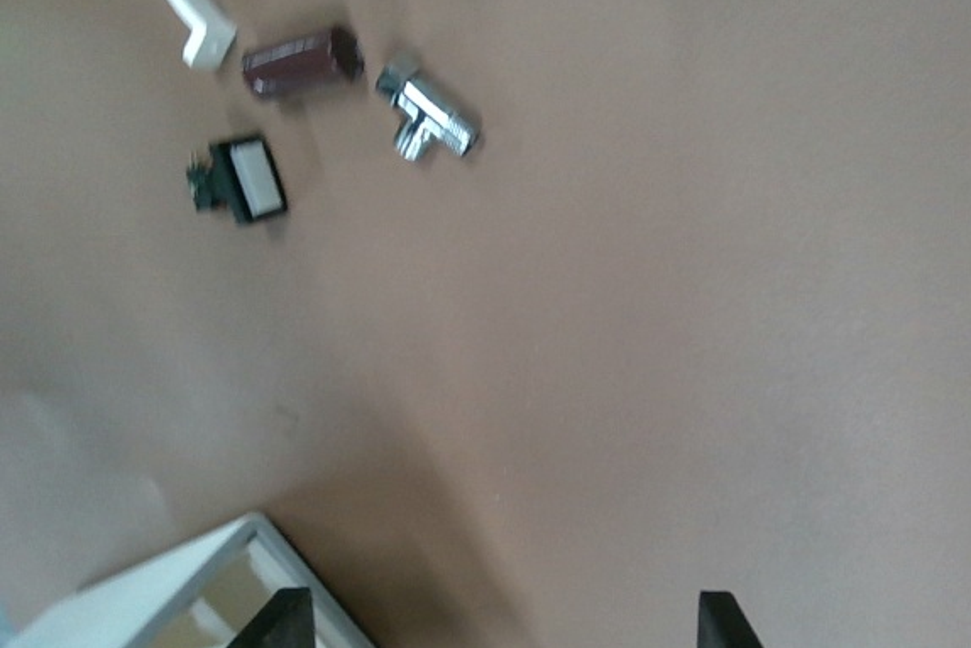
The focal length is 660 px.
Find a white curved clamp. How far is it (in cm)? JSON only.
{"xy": [208, 43], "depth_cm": 36.8}
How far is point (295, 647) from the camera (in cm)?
14.2
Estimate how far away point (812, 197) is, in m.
0.330
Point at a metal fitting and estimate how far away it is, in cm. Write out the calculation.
Pixel: (433, 117)
Opposite edges: (396, 139), (444, 92)
Span in the image = √((444 - 396)² + (139 - 92)²) = 67 px
True span ≈ 3.7 cm
Distance = focal length · true span / span in the image = 660 · 3.7 / 67 = 36.4 cm
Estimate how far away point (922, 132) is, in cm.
30.4
